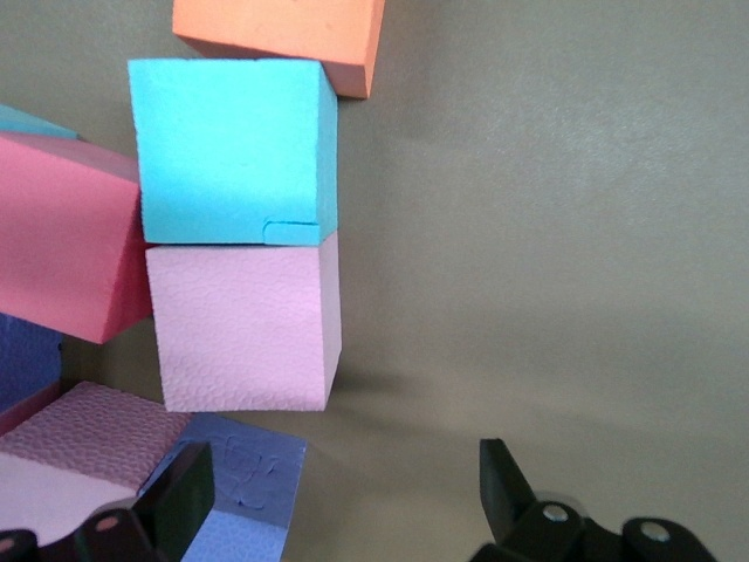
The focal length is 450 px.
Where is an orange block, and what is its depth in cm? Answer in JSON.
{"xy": [331, 32], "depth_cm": 14.0}
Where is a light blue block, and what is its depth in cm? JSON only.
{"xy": [238, 135], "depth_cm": 14.5}
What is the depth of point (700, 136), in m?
0.20
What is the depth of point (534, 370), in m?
0.23
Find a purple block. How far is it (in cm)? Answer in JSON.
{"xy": [248, 315], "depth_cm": 15.5}
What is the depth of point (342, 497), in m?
0.24
